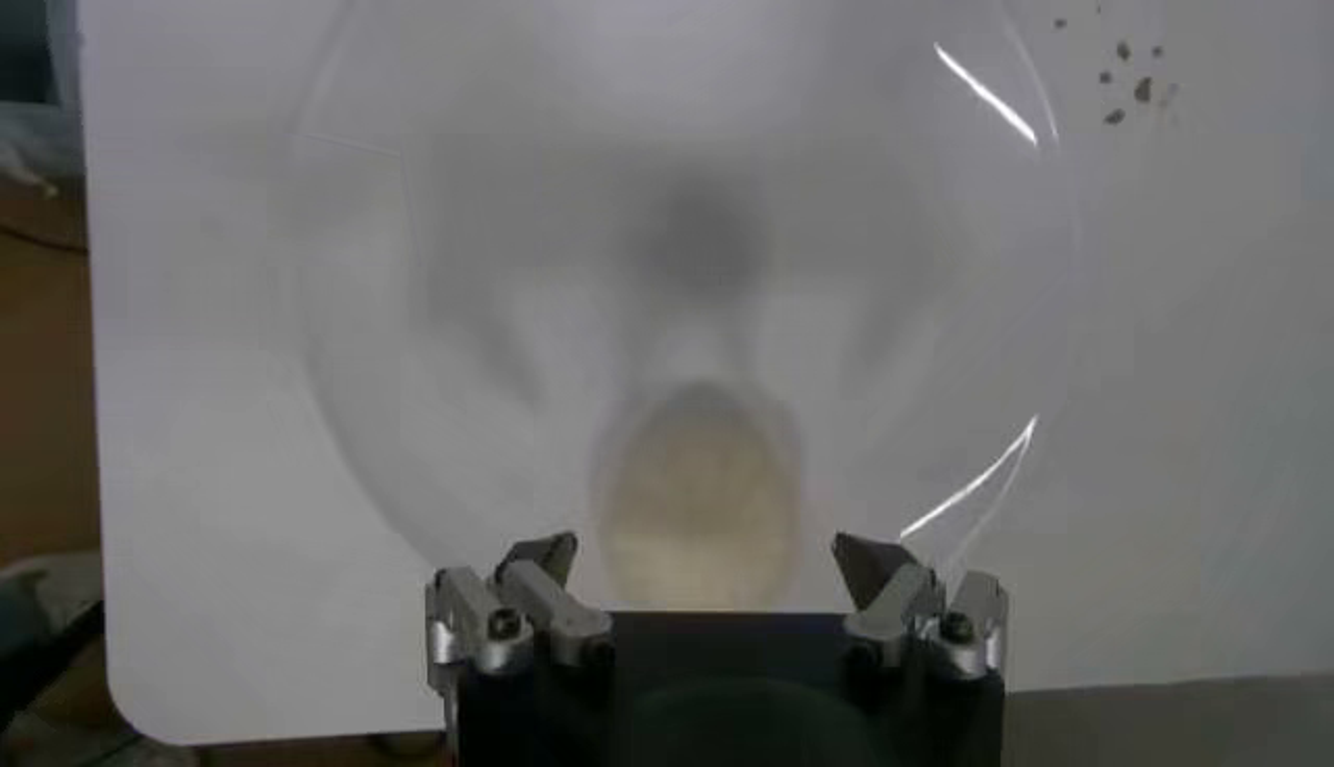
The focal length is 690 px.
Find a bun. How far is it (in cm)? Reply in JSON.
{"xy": [695, 490], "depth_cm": 30.4}
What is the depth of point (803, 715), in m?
0.132
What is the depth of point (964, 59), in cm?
29.6
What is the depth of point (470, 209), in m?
0.276
